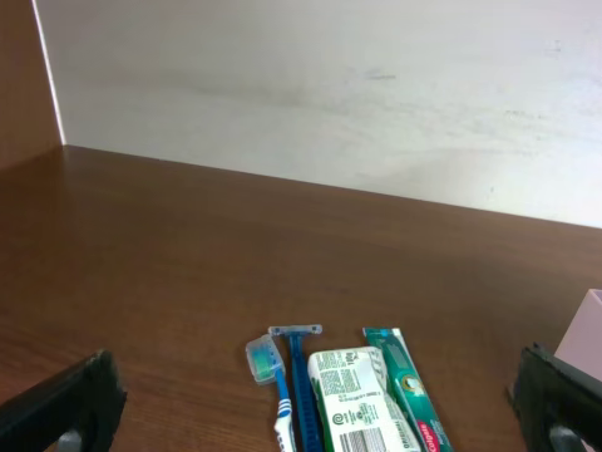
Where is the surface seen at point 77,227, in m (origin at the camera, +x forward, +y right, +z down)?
(0.491, -0.264, 0.002)

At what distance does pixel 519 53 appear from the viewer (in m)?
0.50

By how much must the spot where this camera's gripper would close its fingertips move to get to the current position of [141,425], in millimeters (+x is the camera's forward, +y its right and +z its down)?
(181, -110, 99)

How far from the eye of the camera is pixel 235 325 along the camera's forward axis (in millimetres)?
363

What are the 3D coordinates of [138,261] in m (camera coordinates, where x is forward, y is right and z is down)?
(0.439, -0.172, 0.038)

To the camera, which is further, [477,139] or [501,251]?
[477,139]

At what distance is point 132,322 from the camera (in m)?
0.36

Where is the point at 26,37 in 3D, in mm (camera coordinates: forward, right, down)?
(630, -413, -285)

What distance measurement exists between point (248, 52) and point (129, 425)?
19.31 inches

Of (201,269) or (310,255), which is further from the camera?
(310,255)

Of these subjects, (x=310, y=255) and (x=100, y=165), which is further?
(x=100, y=165)

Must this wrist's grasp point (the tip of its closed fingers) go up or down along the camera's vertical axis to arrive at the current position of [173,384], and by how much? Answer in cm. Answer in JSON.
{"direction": "down", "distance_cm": 8.4}

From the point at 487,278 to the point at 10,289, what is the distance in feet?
1.59

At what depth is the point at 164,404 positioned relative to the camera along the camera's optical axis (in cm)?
29.0

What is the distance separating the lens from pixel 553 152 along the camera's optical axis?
54.5 cm

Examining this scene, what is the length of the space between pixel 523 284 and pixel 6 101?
29.23 inches

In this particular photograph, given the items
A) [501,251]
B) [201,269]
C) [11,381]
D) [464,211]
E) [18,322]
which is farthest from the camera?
[464,211]

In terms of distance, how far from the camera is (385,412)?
255 mm

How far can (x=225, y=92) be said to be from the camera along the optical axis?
617 millimetres

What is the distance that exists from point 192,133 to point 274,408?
0.49 metres

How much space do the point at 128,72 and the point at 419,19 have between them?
43.8 centimetres

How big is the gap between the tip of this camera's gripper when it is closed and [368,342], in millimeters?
271

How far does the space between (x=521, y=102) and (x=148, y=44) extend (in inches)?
21.11

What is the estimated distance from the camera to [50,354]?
32.4cm

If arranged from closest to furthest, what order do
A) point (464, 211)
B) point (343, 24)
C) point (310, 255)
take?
point (310, 255)
point (343, 24)
point (464, 211)

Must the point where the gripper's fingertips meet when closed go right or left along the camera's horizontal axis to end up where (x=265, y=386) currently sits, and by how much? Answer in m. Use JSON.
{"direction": "left", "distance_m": 0.030}

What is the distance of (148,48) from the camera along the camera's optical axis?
61.5 cm
